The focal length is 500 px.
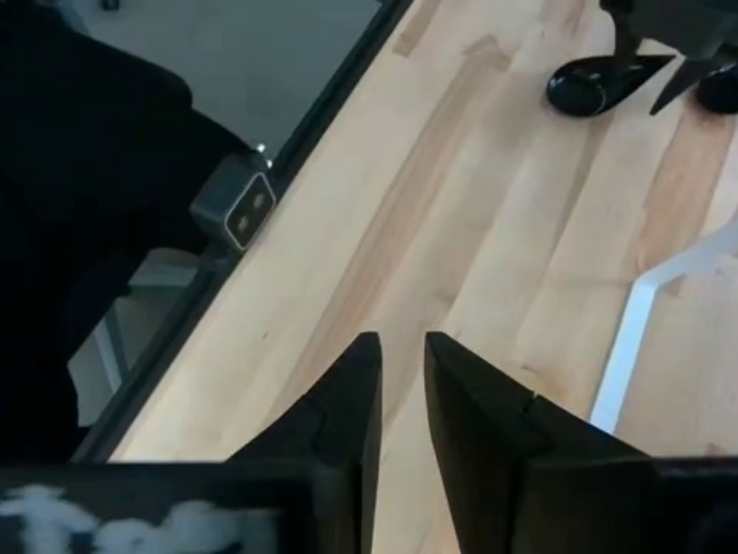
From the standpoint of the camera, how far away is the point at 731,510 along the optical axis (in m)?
0.035

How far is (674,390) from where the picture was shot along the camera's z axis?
31.7cm

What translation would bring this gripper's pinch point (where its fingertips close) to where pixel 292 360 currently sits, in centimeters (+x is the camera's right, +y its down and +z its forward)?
(-5.8, 3.5, 21.1)

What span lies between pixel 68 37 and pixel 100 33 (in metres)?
0.976

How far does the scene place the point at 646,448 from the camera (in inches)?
12.05

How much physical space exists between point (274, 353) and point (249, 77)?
1.243 metres

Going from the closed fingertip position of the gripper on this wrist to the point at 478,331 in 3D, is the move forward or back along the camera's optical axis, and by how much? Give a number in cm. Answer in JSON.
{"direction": "forward", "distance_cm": 21.8}

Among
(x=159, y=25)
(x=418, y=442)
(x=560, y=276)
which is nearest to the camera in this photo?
(x=418, y=442)

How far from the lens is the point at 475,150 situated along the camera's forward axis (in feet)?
1.217

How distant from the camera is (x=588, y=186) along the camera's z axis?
0.362 metres

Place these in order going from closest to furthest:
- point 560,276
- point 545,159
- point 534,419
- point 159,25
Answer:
point 534,419
point 560,276
point 545,159
point 159,25

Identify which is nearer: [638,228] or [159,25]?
[638,228]

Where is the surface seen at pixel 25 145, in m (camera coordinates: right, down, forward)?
(-0.390, -0.149, 0.562)

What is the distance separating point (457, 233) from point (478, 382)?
27.6 centimetres

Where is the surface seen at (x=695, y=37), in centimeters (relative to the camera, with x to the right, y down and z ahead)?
(16.9, -12.4, 25.7)

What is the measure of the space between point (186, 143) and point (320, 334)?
0.387m

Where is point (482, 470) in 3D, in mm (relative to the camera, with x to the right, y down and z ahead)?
(17, 28, 73)

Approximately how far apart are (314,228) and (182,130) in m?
0.353

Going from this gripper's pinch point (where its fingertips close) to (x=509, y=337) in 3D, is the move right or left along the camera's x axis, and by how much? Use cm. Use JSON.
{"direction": "right", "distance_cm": 8.1}

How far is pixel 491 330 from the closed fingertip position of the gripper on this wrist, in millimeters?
230

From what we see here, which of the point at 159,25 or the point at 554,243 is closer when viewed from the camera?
the point at 554,243

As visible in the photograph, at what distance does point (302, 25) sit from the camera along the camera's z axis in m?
1.434

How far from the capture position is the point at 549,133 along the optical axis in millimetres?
376

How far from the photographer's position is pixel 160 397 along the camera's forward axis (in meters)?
0.312

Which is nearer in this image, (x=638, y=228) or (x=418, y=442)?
(x=418, y=442)

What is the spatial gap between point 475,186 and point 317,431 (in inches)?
12.59

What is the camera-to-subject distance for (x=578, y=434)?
64 mm
